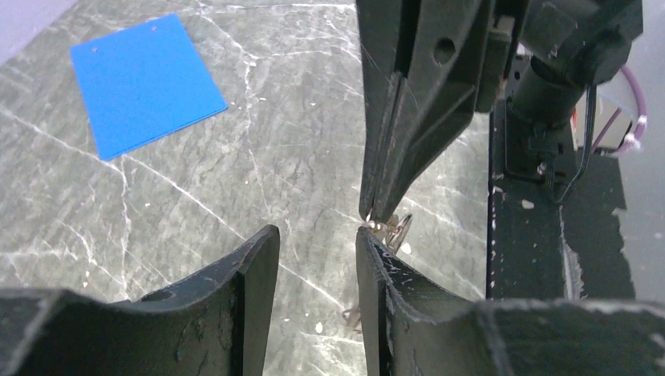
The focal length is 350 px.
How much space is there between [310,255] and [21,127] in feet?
1.394

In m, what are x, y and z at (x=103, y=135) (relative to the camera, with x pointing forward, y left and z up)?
(0.424, 0.284, 0.065)

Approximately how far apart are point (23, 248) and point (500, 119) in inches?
20.85

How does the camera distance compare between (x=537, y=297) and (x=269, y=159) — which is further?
(x=269, y=159)

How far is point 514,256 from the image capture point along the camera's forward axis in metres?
0.312

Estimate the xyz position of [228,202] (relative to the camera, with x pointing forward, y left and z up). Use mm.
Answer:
(363, 110, -15)

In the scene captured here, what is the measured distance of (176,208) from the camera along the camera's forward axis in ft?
1.191

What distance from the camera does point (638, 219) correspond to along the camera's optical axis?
0.323 meters

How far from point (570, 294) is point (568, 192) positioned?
100mm

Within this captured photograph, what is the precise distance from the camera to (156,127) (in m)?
0.427

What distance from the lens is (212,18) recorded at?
1.830 feet

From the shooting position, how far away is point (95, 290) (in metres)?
0.318

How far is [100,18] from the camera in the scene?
1.890ft

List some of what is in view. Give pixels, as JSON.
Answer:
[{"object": "keyring", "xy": [399, 231]}]

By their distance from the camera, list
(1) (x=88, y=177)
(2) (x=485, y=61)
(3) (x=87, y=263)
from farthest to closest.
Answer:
(1) (x=88, y=177), (3) (x=87, y=263), (2) (x=485, y=61)

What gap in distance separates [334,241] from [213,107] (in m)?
0.244

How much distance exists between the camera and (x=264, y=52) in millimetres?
500

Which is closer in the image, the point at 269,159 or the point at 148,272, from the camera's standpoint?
the point at 148,272
